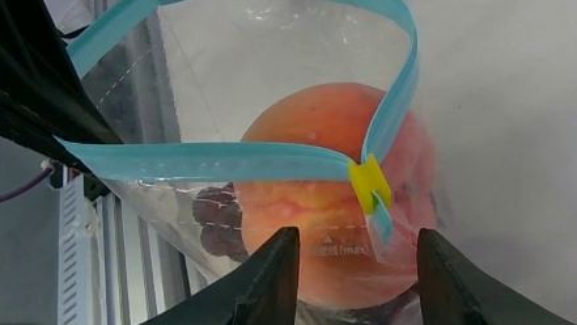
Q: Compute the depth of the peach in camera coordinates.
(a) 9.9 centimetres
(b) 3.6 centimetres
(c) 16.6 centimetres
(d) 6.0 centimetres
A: (c) 16.6 centimetres
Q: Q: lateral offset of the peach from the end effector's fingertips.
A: Left: 0.9 centimetres
